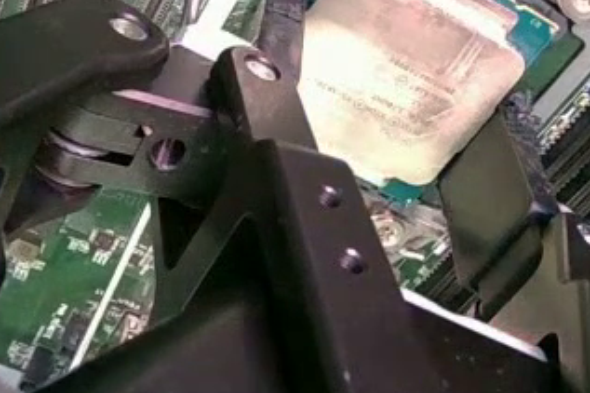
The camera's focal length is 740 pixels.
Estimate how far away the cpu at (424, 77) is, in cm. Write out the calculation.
Real size ≈ 4.3 cm
Endpoints: (305, 9), (489, 115)
Size in pixels = √((489 - 305)² + (115 - 9)²) = 212 px
Distance from the camera = focal length × real size / size in pixels = 740 × 4.3 / 212 = 15.0 cm
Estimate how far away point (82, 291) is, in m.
0.20
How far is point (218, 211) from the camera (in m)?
0.10
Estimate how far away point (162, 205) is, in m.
0.11
